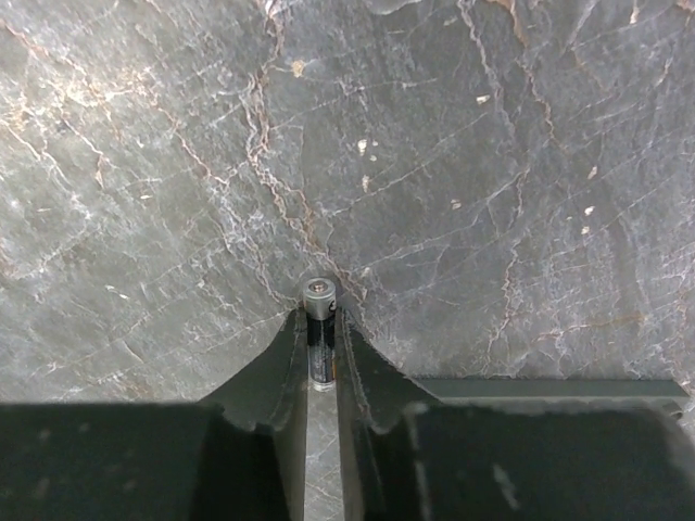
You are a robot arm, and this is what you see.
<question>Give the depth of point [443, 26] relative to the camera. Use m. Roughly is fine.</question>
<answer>Approx. 0.11 m</answer>
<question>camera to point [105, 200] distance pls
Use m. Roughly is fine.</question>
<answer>Approx. 0.12 m</answer>
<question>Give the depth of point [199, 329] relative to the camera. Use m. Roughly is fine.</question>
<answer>Approx. 0.15 m</answer>
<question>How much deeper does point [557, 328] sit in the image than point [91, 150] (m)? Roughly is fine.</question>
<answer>Approx. 0.07 m</answer>
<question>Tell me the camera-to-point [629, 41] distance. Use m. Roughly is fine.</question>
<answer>Approx. 0.12 m</answer>
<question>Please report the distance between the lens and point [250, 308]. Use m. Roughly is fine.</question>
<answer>Approx. 0.15 m</answer>
